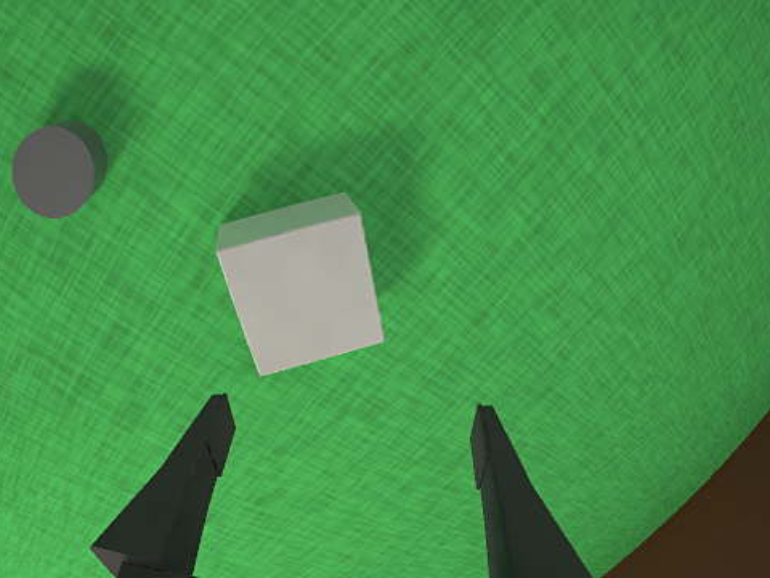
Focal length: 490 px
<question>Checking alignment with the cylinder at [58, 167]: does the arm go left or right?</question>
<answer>From what I can see, left.</answer>
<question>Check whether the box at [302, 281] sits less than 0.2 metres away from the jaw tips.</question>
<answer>yes</answer>
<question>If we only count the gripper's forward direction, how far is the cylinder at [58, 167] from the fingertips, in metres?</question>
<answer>0.072 metres.</answer>
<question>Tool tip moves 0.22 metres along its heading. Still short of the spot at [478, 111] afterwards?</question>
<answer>no</answer>
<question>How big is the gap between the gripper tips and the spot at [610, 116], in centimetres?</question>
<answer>Distance is 24.0 centimetres.</answer>
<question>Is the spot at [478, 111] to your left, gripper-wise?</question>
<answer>no</answer>
